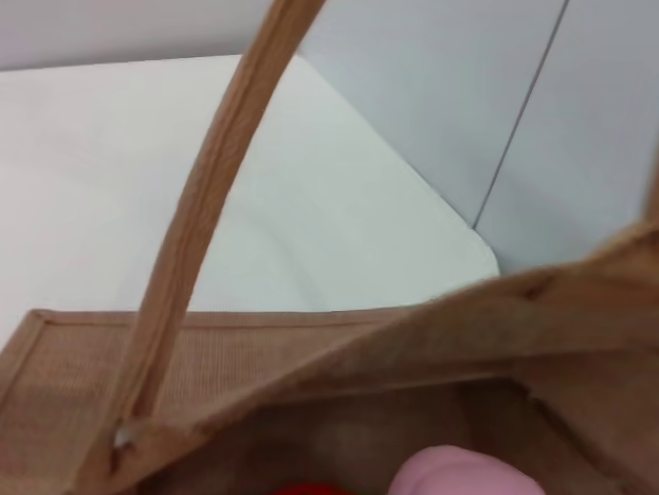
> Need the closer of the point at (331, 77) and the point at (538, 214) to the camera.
point at (538, 214)
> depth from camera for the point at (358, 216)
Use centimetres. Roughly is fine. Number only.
53
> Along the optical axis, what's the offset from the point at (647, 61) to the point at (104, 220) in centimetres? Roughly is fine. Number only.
11
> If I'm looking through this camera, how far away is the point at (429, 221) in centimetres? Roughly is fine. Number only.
55
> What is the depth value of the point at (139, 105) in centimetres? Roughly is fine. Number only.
62
